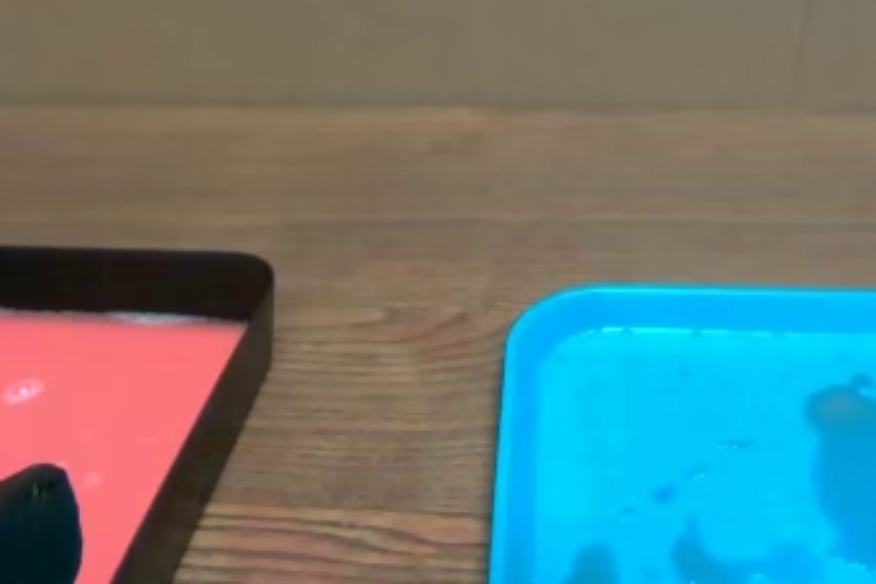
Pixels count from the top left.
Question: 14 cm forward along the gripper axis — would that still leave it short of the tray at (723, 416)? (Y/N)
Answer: Y

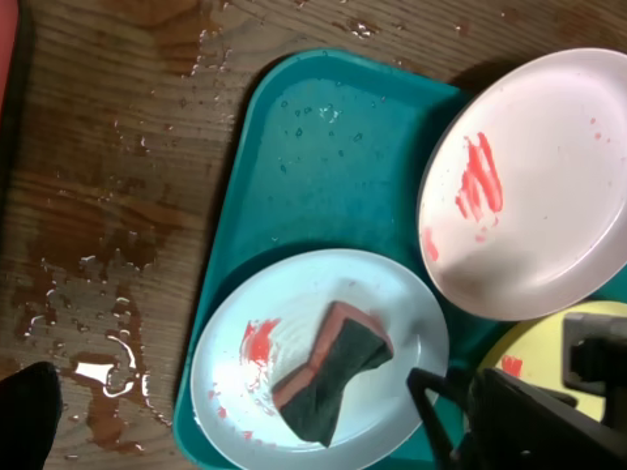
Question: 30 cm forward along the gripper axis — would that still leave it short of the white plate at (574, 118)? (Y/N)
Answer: N

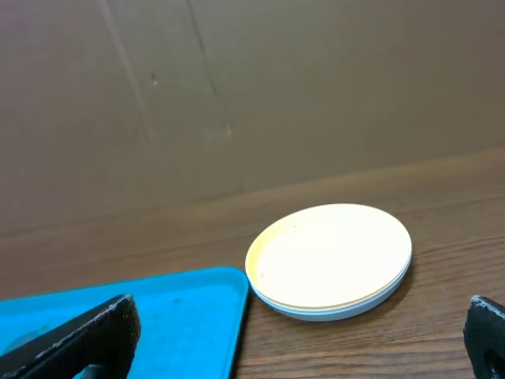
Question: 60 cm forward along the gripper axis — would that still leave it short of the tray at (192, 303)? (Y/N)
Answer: N

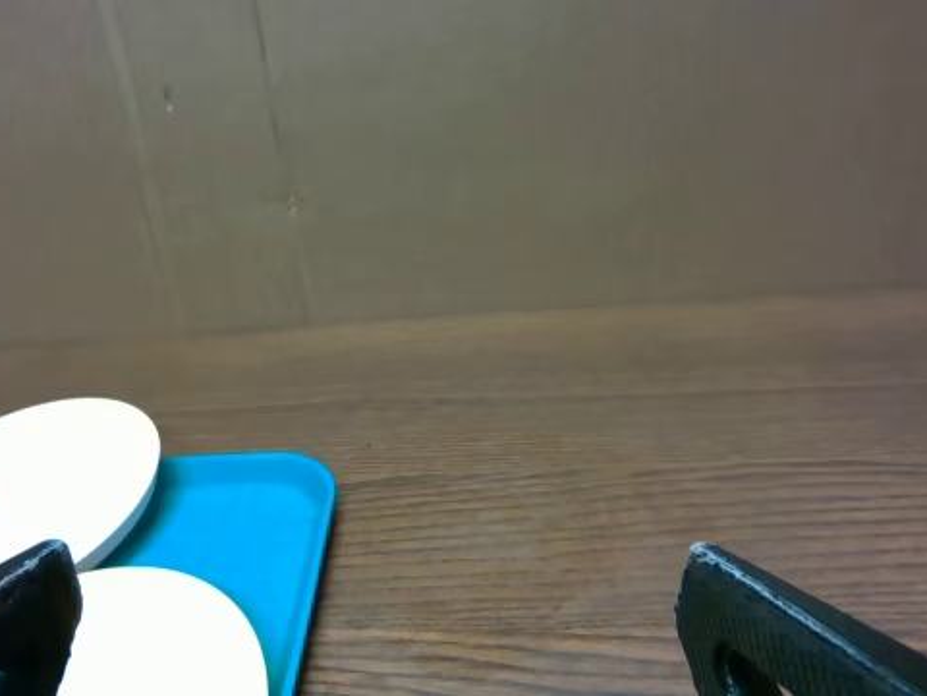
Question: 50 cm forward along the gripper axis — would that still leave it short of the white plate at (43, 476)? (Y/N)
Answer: N

